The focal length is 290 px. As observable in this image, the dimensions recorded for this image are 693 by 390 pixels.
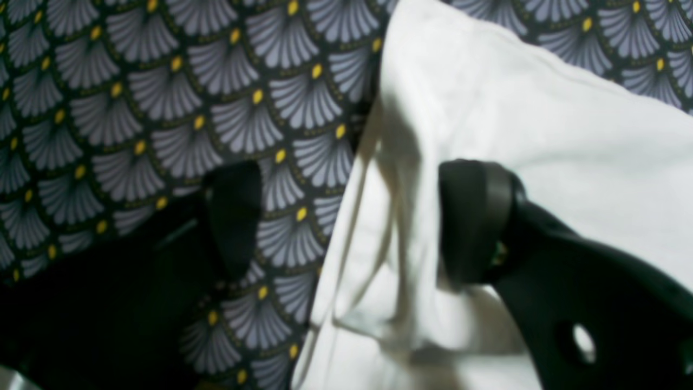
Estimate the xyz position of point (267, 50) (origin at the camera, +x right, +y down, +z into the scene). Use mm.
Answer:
(-37, -64, 128)

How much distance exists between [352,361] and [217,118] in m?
0.124

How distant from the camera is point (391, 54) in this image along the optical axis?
101 millimetres

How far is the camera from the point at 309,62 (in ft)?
0.421

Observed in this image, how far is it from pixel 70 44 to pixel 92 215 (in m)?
0.078

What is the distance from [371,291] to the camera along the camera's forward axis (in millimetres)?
111

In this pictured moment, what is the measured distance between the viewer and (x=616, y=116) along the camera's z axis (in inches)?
4.90

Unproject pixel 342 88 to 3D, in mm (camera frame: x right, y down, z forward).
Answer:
(-4, -48, 129)

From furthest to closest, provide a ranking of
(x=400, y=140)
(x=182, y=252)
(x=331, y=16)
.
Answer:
(x=331, y=16) > (x=400, y=140) > (x=182, y=252)

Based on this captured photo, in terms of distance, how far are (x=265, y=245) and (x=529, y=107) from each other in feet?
0.403

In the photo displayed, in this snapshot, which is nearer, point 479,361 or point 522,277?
point 522,277

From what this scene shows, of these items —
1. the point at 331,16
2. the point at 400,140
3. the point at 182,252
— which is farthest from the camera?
the point at 331,16

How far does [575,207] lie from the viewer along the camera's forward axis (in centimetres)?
12.0

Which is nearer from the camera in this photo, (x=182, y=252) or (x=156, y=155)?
(x=182, y=252)

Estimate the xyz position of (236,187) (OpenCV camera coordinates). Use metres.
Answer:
(-0.034, -0.003, 0.086)

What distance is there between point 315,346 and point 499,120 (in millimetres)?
122

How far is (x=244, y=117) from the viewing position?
130mm

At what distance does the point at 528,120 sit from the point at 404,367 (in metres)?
0.111

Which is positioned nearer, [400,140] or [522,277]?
[522,277]

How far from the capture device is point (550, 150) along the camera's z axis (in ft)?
0.377

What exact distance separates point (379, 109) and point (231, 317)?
0.114m

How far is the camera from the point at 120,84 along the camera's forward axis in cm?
13.0

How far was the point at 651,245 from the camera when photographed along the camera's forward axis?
5.14 inches
